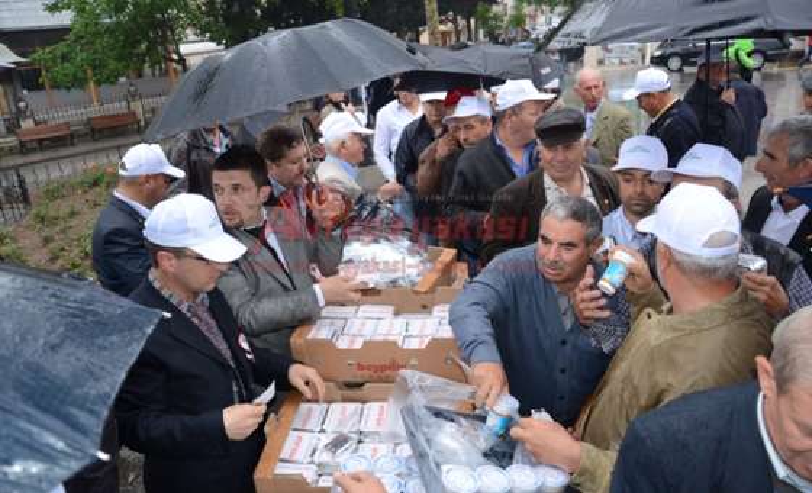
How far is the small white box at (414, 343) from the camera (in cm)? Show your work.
Endpoints: (401, 342), (429, 342)
True size ≈ 11.4 cm
Apparent size = 429 - 401 = 28 px
Focal length ≈ 640 px
Depth = focal length · true size / apparent size = 640 · 11.4 / 28 = 260.6 cm
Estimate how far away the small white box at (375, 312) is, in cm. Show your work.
Endpoints: (357, 310), (395, 312)
True size ≈ 17.9 cm
Apparent size = √((395 - 357)² + (312 - 310)²) = 38 px
Depth = focal length · true size / apparent size = 640 · 17.9 / 38 = 301.5 cm
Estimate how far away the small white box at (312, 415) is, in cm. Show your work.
Endpoints: (292, 429), (327, 404)
True size ≈ 17.0 cm
Apparent size = √((327 - 292)² + (429 - 404)²) = 43 px
Depth = focal length · true size / apparent size = 640 · 17.0 / 43 = 253.0 cm
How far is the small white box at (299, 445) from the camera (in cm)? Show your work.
Endpoints: (280, 460), (319, 434)
True size ≈ 16.9 cm
Apparent size = √((319 - 280)² + (460 - 434)²) = 47 px
Depth = focal length · true size / apparent size = 640 · 16.9 / 47 = 230.1 cm
